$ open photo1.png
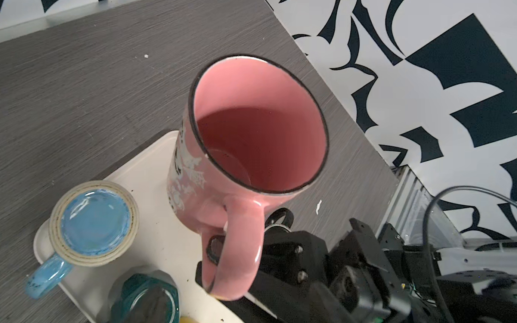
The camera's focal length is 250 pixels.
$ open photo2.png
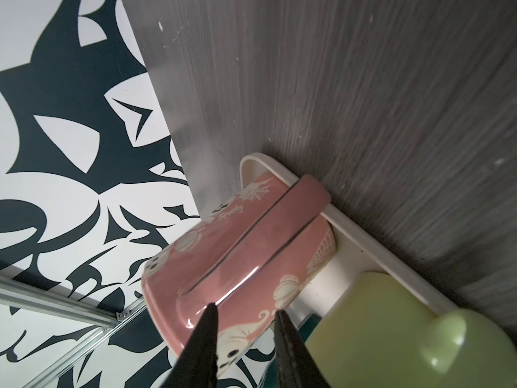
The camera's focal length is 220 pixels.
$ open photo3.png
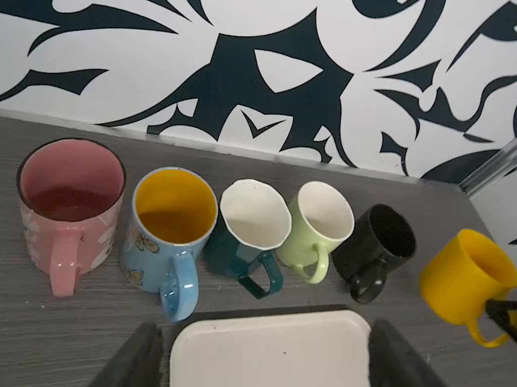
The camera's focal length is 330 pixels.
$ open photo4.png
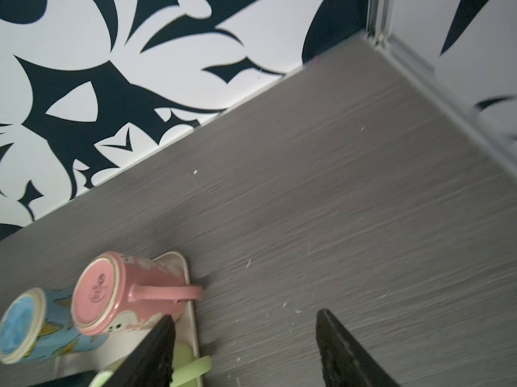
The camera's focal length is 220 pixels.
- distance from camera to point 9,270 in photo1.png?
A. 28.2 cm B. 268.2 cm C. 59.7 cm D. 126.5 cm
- A. 28.2 cm
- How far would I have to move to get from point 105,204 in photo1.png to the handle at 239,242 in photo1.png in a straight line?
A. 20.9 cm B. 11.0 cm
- A. 20.9 cm
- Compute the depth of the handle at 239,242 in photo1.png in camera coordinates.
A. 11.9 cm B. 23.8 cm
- A. 11.9 cm
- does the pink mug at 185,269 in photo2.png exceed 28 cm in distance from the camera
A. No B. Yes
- A. No
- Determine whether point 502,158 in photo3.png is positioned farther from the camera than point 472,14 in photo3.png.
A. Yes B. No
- A. Yes
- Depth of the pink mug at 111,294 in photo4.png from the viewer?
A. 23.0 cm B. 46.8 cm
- A. 23.0 cm
